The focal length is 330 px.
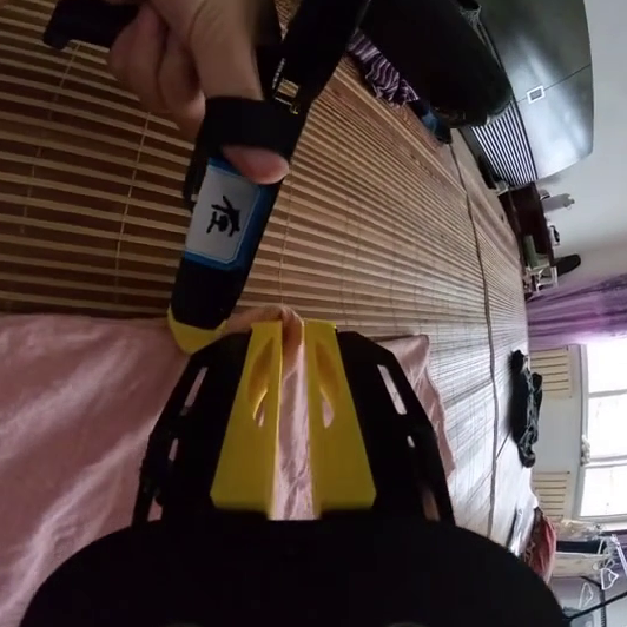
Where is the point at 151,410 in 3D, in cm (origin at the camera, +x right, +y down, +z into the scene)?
(-8.1, 5.0, 15.2)

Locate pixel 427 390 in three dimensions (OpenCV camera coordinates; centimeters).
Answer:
(14.8, 10.1, 41.5)

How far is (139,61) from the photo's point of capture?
0.091 meters

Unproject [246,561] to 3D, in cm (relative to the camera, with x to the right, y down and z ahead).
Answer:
(-1.0, 4.0, 4.5)

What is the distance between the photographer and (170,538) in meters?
0.047

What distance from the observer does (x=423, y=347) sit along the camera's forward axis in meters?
0.404

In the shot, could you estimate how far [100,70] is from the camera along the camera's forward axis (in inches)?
5.34

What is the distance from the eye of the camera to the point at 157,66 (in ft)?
0.307

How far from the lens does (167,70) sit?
0.305ft

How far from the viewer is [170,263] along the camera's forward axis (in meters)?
0.173

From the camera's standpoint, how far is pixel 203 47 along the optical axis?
8.0 centimetres

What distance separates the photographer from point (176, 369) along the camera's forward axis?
164 millimetres
